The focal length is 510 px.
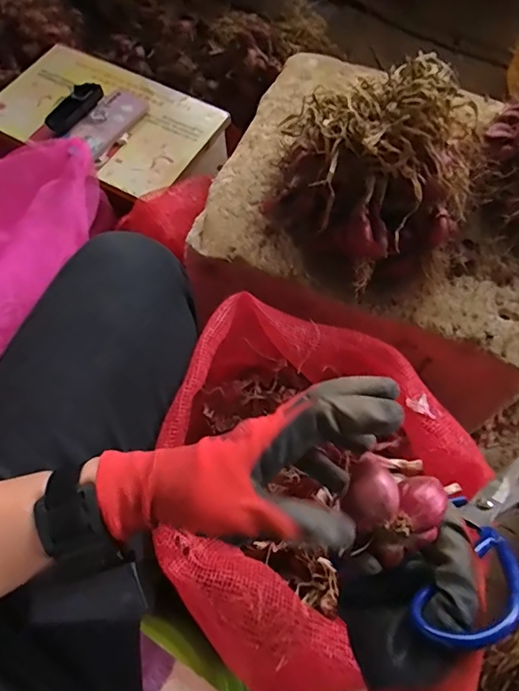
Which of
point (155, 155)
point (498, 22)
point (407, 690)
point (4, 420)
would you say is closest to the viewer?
point (407, 690)

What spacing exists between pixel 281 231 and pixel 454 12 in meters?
1.275

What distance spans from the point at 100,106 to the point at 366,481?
814 mm

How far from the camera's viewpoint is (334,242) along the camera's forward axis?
56.1 centimetres

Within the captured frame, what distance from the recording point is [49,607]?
297mm

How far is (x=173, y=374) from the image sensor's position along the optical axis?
0.461m

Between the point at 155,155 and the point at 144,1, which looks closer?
the point at 155,155

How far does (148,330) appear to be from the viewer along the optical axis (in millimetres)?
444

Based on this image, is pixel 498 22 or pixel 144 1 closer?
pixel 144 1

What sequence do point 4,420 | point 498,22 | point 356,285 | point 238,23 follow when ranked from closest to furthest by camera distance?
point 4,420 < point 356,285 < point 238,23 < point 498,22

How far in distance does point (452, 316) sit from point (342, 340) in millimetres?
134

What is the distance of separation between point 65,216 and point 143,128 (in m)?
0.413

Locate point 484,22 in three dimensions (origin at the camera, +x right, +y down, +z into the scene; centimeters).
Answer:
(64.3, -92.4, 144.3)

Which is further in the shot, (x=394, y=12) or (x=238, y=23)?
(x=394, y=12)

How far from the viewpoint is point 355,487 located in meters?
0.303

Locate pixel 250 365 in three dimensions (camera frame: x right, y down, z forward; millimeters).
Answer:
(-11, 24, 612)

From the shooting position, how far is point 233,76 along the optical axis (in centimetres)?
102.4

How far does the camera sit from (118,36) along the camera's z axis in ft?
3.660

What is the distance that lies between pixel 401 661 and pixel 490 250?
1.558 ft

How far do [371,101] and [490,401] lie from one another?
39.3 centimetres

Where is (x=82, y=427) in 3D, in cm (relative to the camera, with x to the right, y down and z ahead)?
(-14.2, 6.6, 40.4)

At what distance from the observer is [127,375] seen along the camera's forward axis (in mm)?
430

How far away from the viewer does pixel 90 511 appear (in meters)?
0.291
